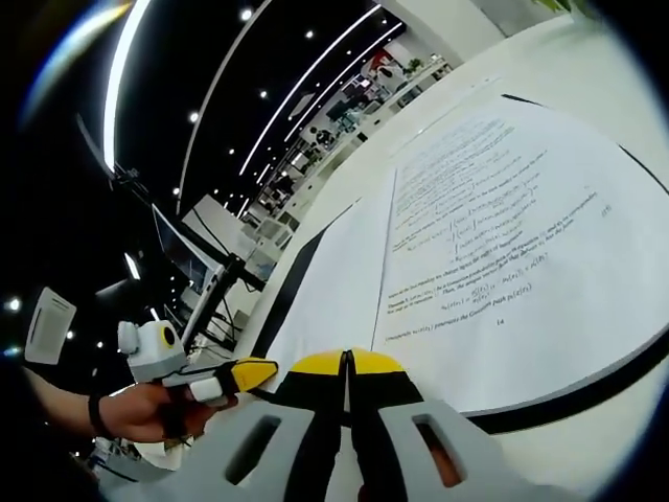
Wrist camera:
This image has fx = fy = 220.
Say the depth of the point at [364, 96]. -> 373.2 cm
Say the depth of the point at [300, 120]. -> 519.4 cm
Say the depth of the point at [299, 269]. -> 39.4 cm
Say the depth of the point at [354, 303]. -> 16.6 cm
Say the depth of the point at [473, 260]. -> 9.7 cm
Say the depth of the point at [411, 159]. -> 27.0 cm
